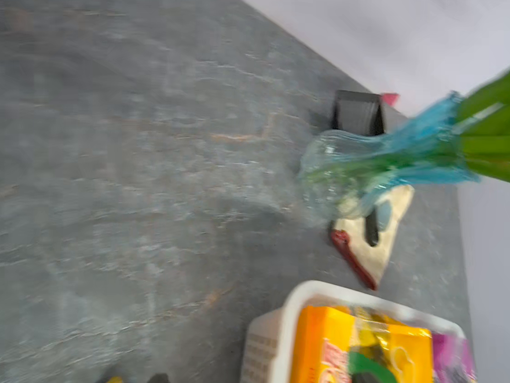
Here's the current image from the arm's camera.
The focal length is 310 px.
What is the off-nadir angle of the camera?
39°
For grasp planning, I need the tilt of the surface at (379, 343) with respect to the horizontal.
23°
